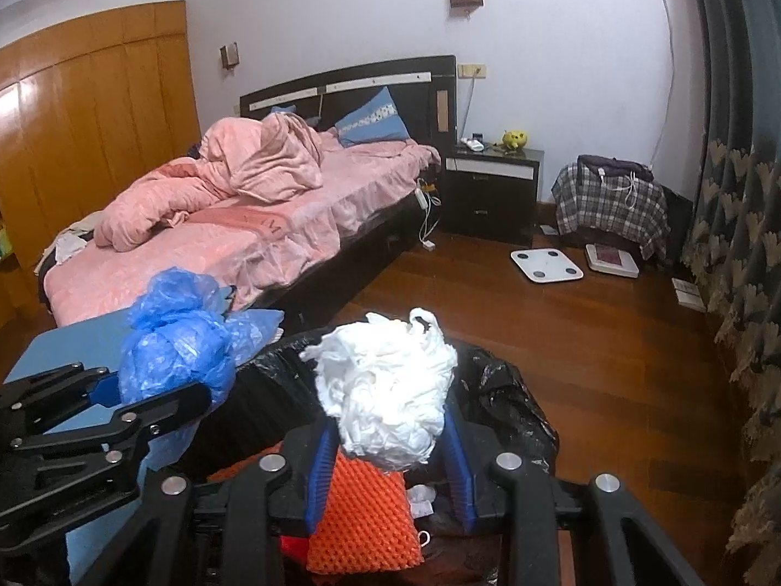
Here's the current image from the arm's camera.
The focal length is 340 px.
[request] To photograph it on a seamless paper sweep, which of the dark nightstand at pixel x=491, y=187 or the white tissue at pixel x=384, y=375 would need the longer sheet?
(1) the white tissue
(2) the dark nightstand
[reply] 2
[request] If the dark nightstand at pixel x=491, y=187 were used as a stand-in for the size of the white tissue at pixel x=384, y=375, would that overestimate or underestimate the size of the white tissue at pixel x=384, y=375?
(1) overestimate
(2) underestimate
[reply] 1
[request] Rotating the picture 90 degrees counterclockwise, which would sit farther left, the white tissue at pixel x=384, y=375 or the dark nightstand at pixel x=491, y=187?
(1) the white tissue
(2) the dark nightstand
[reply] 2
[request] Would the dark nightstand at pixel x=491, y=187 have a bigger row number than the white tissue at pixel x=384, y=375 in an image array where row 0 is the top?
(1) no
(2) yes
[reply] 1
